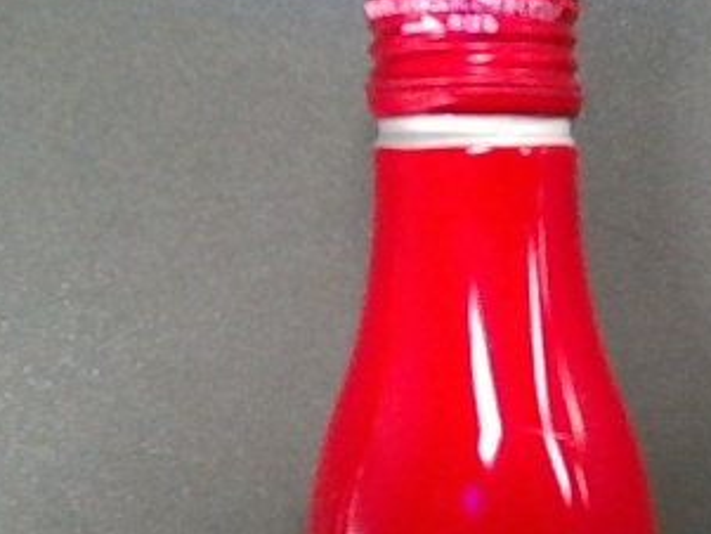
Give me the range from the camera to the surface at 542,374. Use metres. 0.110 metres
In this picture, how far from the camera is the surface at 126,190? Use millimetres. 157 millimetres
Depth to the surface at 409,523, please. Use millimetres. 107 millimetres
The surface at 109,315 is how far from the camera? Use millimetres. 159 millimetres
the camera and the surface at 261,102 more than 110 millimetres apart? Yes
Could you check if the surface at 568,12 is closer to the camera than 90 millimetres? No
